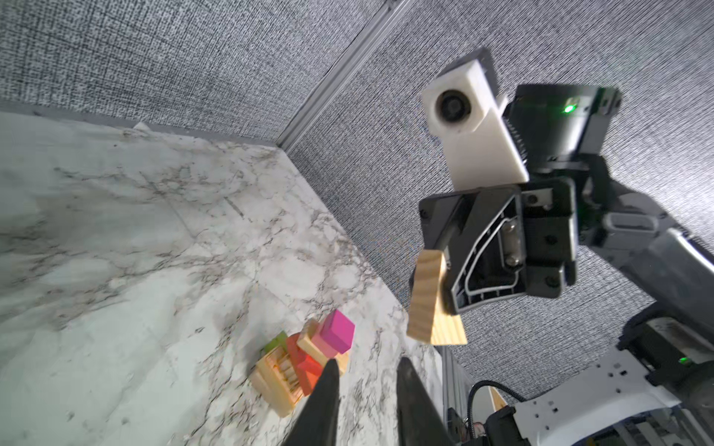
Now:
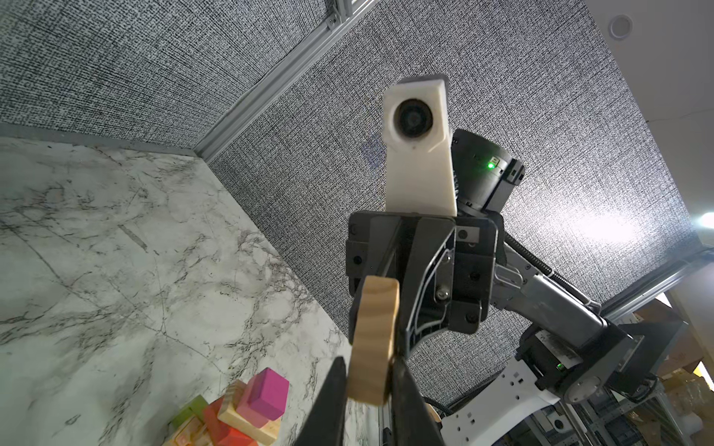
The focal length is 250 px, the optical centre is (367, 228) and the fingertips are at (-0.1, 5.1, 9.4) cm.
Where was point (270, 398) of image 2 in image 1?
[338, 332]
